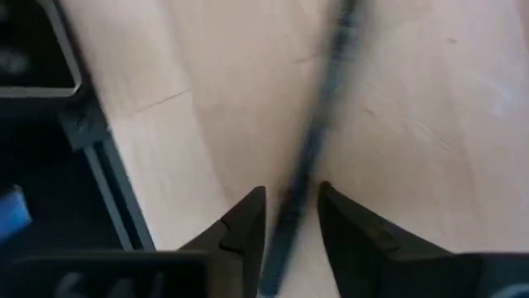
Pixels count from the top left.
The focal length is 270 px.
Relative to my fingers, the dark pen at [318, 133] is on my right.
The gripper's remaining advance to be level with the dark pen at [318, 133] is 0.7 centimetres.
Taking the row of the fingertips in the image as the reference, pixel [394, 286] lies below it.
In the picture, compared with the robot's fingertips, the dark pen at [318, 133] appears higher.
